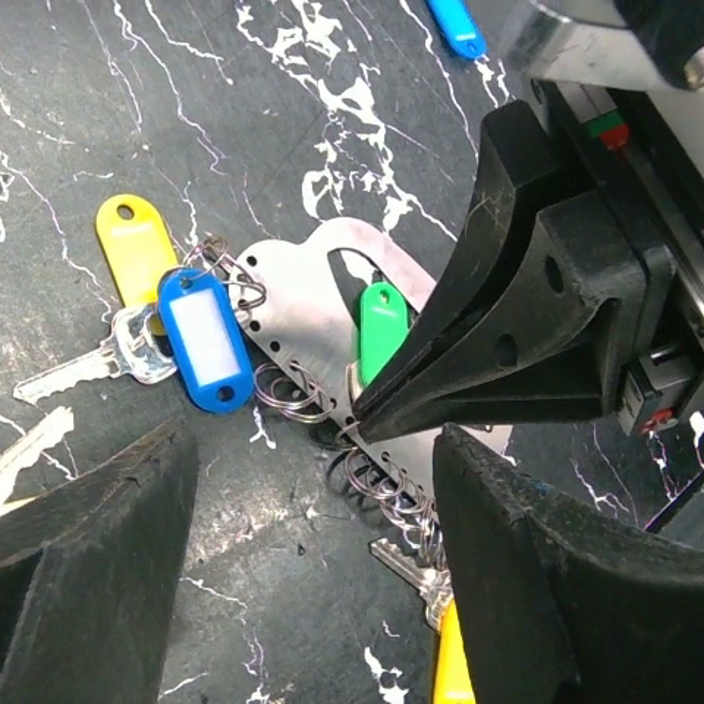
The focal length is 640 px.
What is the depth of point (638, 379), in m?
0.153
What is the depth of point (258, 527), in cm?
21.5
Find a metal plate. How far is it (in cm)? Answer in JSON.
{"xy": [301, 326], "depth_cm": 23.6}
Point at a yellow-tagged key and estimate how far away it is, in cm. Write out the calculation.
Position in the image: (134, 235)
Endpoints: (107, 259), (168, 237)
Apparent size = sqrt((168 - 107)^2 + (259 - 237)^2) = 65 px
Real size: about 2.1 cm
Distance from the camera = focal length * real size / apparent size = 640 * 2.1 / 65 = 20.7 cm
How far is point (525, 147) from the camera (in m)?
0.130
